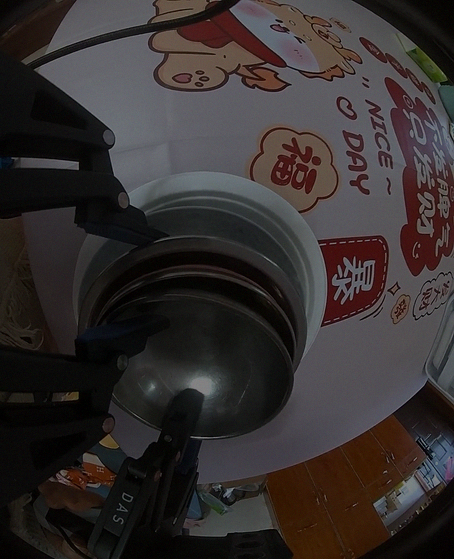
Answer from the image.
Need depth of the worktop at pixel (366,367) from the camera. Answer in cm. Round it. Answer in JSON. {"answer_cm": 26}
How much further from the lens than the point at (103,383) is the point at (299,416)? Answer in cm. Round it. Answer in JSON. {"answer_cm": 21}
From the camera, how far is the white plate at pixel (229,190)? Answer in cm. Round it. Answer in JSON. {"answer_cm": 15}
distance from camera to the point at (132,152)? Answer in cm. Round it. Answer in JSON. {"answer_cm": 14}
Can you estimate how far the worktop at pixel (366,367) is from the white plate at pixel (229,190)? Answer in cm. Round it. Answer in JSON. {"answer_cm": 33}
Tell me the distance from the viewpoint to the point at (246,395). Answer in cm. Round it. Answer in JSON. {"answer_cm": 13}
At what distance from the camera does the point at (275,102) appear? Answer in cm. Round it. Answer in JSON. {"answer_cm": 14}
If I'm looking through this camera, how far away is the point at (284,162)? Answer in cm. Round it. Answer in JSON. {"answer_cm": 16}
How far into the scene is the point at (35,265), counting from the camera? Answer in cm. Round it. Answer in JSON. {"answer_cm": 15}
